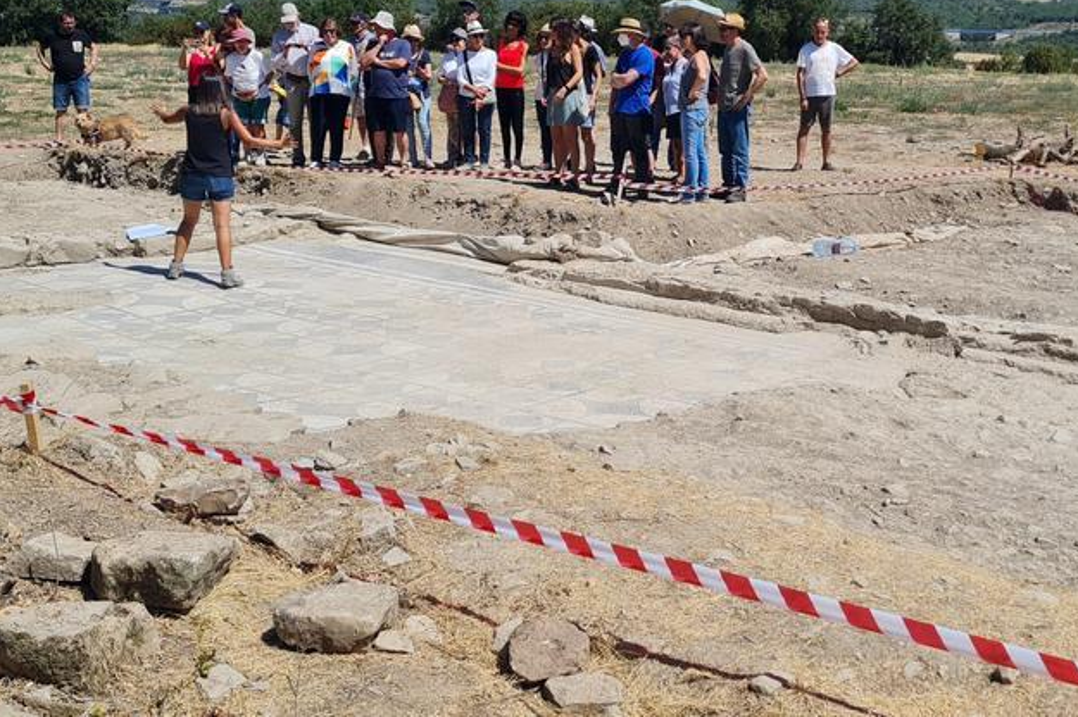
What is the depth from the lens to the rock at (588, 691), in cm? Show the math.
Edge pixels: (544, 693), (624, 693)
True size across the view ~ 26.6 cm
Apparent size = 624 - 544 = 80 px
Focal length ~ 1400 px
Depth = focal length * true size / apparent size = 1400 * 26.6 / 80 = 465.5 cm
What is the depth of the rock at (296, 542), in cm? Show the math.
Edge pixels: (248, 535), (341, 541)
True size across the view ~ 39.3 cm
Apparent size = sqrt((341 - 248)**2 + (541 - 535)**2) = 93 px
Depth = focal length * true size / apparent size = 1400 * 39.3 / 93 = 591.6 cm
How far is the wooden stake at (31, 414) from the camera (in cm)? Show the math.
Edge pixels: (28, 384), (35, 454)
True size across the view ~ 33.9 cm
Apparent size = sqrt((35 - 28)**2 + (454 - 384)**2) = 70 px
Depth = focal length * true size / apparent size = 1400 * 33.9 / 70 = 678.0 cm
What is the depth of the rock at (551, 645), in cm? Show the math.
Edge pixels: (502, 651), (590, 651)
True size across the view ~ 30.8 cm
Apparent size = 590 - 502 = 88 px
Depth = focal length * true size / apparent size = 1400 * 30.8 / 88 = 490.0 cm
